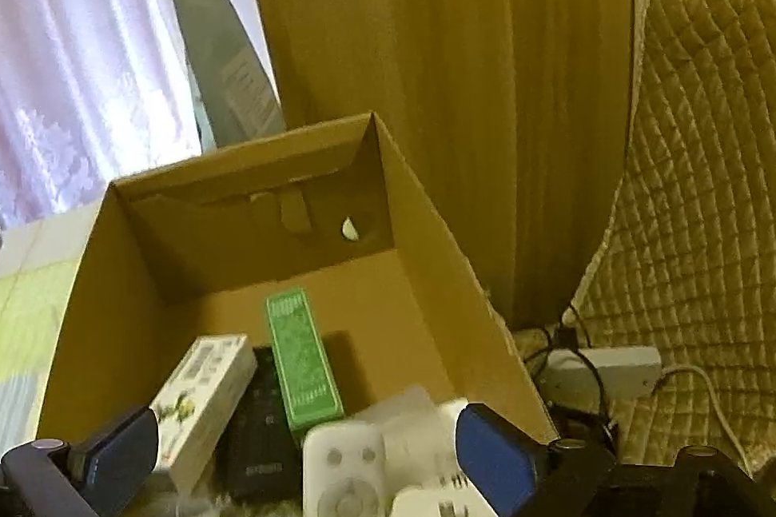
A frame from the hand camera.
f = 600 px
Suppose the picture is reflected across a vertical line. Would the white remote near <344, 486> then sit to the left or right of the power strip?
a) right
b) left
a
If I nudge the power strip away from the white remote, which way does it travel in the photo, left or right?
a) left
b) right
b
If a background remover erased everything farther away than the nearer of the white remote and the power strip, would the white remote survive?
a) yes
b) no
a
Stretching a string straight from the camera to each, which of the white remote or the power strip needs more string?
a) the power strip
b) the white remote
a
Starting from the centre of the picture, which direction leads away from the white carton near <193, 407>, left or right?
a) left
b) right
b
